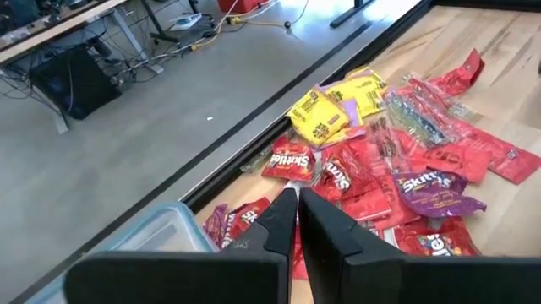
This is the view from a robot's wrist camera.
From the image, the width of the yellow packet at (318, 116) is estimated at 6.7 cm.
Relative to the camera, the yellow packet at (318, 116) sits at a depth of 38.4 cm.
Out of the yellow candy pack at (361, 88) and the purple packet at (431, 189), the one further from the camera is the yellow candy pack.
